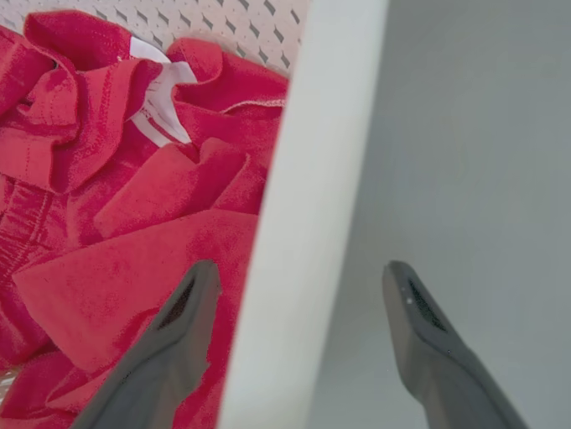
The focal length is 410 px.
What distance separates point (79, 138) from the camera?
203 mm

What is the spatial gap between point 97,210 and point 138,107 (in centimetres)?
5.1

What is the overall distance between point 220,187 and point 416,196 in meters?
0.09

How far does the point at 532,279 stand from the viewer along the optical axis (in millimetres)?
174

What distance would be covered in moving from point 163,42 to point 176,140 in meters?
0.05

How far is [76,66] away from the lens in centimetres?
20.8

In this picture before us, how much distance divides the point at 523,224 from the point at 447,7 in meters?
0.12

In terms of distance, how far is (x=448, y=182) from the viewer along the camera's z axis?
0.636ft

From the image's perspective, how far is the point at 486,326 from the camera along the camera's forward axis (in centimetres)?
17.6

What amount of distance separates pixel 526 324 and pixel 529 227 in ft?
0.14

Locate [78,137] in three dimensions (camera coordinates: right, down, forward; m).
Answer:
(-0.099, -0.037, 0.203)

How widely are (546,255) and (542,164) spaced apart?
4.2 centimetres

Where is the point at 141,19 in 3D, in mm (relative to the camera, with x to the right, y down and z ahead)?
(-66, -88, 196)

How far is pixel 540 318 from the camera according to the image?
0.17 m

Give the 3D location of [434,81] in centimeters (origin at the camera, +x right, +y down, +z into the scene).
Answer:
(7.3, -6.5, 20.7)

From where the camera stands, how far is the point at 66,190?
19.9cm

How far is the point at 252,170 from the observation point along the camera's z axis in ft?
0.56

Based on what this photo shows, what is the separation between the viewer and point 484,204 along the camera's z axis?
186 mm
